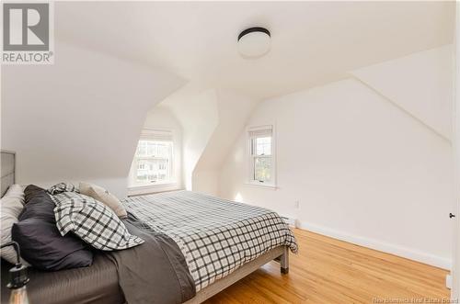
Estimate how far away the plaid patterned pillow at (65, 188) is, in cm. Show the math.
Edge pixels: (47, 189), (78, 187)
Actual span ≈ 33.5 cm
Span in pixels = √((78 − 47)² + (189 − 187)²) = 31 px
Focal length ≈ 200 px
Depth = focal length × actual span / span in pixels = 200 × 33.5 / 31 = 216.1 cm
